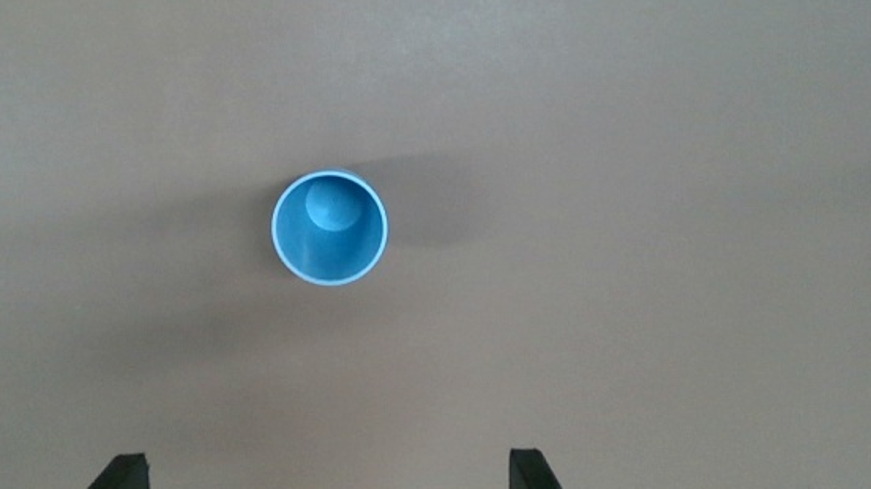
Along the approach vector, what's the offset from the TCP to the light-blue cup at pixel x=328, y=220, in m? The light-blue cup at pixel x=328, y=220 is 0.352 metres ahead.
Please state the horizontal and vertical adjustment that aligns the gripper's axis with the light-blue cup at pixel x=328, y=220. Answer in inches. You'd move 0.8 inches to the left and 1.4 inches up.
